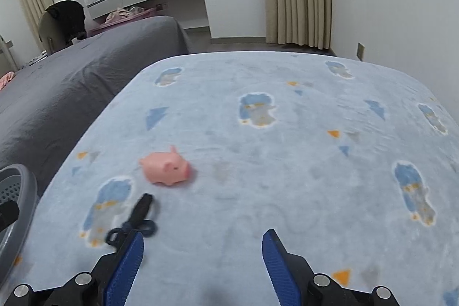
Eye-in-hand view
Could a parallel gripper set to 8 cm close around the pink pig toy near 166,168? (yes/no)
Yes
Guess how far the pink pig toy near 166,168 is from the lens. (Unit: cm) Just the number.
21.3
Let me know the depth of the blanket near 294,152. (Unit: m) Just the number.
0.230
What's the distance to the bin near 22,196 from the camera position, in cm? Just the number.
23.3
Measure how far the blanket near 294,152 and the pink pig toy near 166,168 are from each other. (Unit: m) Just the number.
0.136
